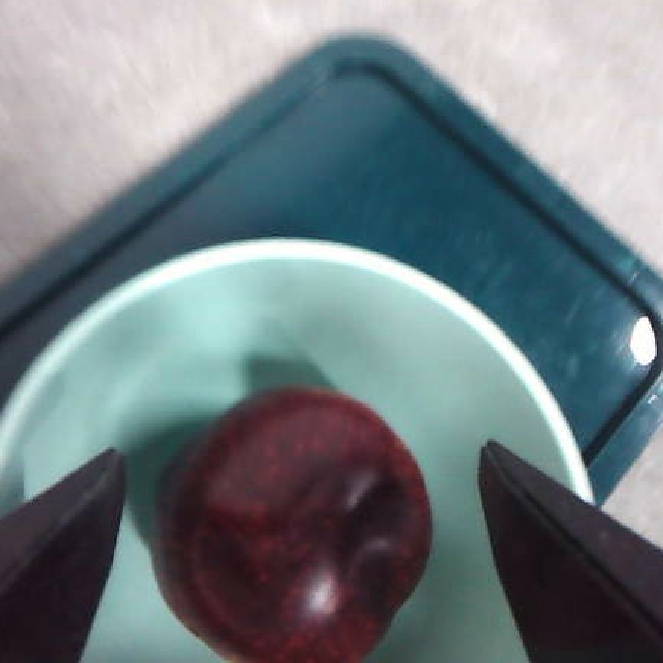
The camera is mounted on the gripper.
The sideways correction needed to align the end effector with the bowled plum is 3 millimeters to the left.
Only counting the approach direction, the bowled plum is forward of the fingertip plane by 5 millimeters.
